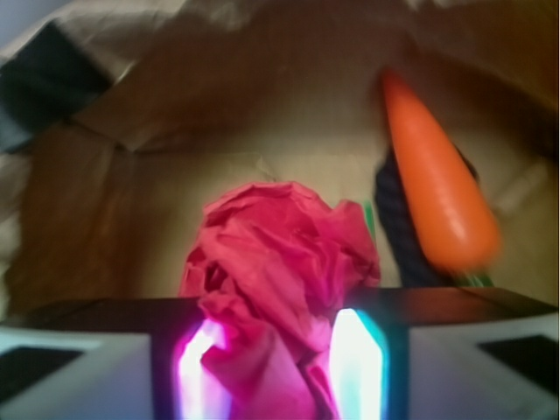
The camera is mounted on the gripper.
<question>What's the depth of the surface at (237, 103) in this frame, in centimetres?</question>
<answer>approximately 14.6 centimetres</answer>
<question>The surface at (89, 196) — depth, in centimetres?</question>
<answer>approximately 14.3 centimetres</answer>
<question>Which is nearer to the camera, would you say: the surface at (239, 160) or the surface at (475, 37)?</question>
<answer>the surface at (475, 37)</answer>
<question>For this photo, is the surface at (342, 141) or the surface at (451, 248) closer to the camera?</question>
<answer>the surface at (451, 248)</answer>
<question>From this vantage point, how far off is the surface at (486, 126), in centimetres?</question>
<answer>approximately 13.4 centimetres</answer>
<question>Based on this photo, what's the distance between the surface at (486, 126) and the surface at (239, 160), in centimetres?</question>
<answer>approximately 12.7 centimetres</answer>
